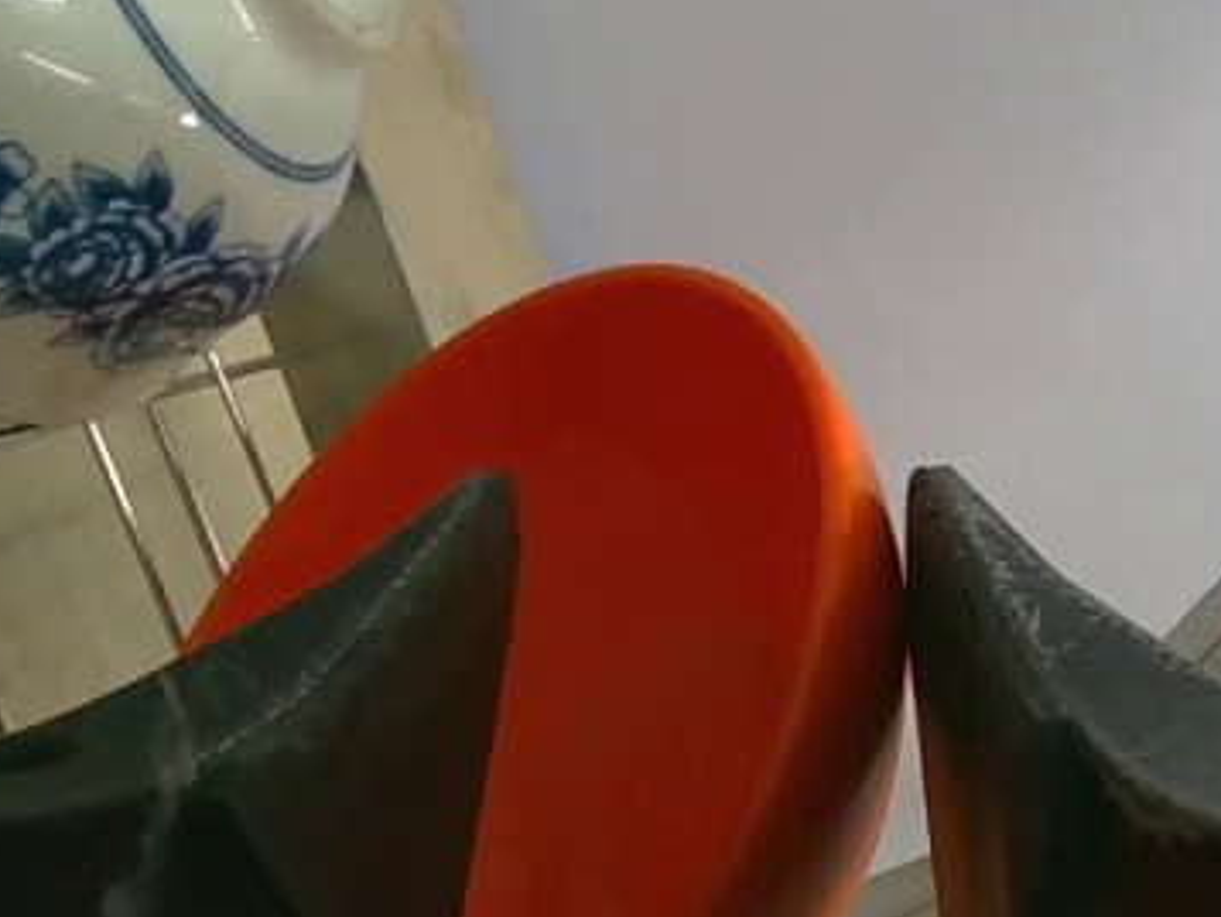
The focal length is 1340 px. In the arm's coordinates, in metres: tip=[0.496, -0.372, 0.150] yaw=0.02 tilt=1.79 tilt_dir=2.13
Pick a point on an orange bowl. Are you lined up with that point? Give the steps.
Orange bowl: pixel (771, 757)
Going straight down, the gripper lands at: (709, 495)
Offset right in the image ≈ 0.010 m
Offset up in the image ≈ -0.037 m
Image right, in the arm's axes = (cos(yaw), sin(yaw)) = (cos(0.02), sin(0.02)) = (1.000, 0.020)
Image up, in the arm's axes = (-sin(yaw), cos(yaw)) = (-0.020, 1.000)
Move = offset right × image right + offset up × image up = 0.010 × (1.000, 0.020) + (-0.037) × (-0.020, 1.000) = (0.011, -0.037) m
Target = tip + move = (0.496, -0.372) + (0.011, -0.037) = (0.507, -0.409) m
Distance to move = √(0.011² + (-0.037)²) = 0.039 m
Lined up (within 0.02 m)? 0.039 ≥ 0.02, so no
